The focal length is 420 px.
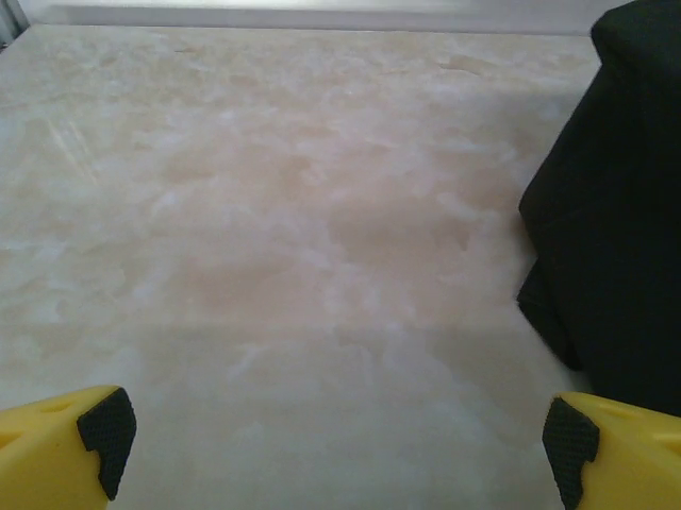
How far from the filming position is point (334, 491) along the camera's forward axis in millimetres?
139

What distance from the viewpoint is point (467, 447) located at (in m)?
0.148

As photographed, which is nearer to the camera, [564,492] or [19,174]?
[564,492]

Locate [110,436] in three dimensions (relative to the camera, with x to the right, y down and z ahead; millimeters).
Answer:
(-47, 37, 87)

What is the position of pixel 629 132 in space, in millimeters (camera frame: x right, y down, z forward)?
(98, -42, 137)

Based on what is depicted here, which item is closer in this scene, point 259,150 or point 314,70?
point 259,150

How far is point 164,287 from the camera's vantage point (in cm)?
18.9

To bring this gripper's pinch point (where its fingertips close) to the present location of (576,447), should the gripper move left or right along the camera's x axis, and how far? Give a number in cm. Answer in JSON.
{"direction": "right", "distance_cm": 4.8}

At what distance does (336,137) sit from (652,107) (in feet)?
0.559

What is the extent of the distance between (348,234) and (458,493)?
0.121 meters

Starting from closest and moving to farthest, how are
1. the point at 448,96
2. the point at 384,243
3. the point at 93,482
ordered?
the point at 93,482, the point at 384,243, the point at 448,96

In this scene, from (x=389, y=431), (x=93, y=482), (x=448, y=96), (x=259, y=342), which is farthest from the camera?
(x=448, y=96)

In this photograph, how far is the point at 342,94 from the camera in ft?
0.962

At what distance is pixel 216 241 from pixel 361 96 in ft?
0.510

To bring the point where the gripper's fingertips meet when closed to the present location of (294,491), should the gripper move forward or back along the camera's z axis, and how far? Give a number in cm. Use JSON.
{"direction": "forward", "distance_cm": 4.5}

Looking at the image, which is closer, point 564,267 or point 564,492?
point 564,492

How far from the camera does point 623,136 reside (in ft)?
0.459

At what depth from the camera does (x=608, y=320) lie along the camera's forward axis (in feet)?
0.473

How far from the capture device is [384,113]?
11.00 inches

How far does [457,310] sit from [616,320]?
60mm

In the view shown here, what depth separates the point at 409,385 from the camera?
0.532 ft

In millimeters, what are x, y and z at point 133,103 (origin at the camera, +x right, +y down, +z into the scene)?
(-136, -106, 283)

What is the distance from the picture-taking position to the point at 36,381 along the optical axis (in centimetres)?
16.1

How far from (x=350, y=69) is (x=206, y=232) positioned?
18.4cm

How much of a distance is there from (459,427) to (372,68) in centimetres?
26.5

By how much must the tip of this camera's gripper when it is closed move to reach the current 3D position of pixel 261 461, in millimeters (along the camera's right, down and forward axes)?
(-26, 36, 50)

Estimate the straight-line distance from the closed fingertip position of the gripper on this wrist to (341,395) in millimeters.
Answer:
68
